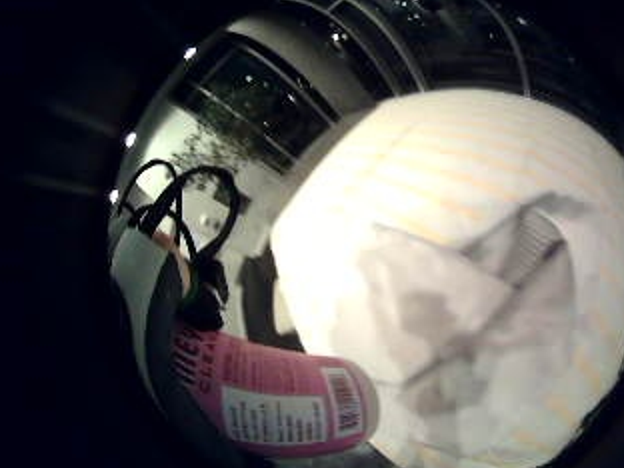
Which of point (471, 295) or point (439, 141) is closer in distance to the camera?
point (471, 295)

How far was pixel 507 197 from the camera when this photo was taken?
0.112 metres

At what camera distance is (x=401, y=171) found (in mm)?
319

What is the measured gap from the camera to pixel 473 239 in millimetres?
142

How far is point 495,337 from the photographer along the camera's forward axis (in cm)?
5.6

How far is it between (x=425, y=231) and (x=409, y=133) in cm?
35.1

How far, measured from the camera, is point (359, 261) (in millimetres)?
285

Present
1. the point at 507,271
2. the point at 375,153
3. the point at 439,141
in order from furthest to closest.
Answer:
1. the point at 375,153
2. the point at 439,141
3. the point at 507,271

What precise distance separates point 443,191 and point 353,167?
326 mm

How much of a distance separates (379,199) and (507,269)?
28.2 cm

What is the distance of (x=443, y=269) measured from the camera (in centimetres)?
14.4

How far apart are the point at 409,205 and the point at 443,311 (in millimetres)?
207

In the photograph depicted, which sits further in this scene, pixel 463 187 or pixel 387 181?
pixel 387 181

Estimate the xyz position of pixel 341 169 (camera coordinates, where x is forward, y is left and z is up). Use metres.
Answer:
(0.553, -0.093, 0.232)

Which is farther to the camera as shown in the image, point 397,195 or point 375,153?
point 375,153

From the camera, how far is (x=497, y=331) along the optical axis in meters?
0.057

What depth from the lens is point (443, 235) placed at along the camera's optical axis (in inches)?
7.34

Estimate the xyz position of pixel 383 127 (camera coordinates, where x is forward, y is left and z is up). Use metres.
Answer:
(0.503, -0.239, 0.421)

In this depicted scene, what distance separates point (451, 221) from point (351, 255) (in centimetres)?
19.4

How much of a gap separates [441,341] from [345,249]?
253 mm

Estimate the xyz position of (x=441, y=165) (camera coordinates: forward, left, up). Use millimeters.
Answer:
(238, -248, 147)

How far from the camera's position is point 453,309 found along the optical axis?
0.346 ft

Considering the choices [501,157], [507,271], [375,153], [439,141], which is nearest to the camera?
[507,271]
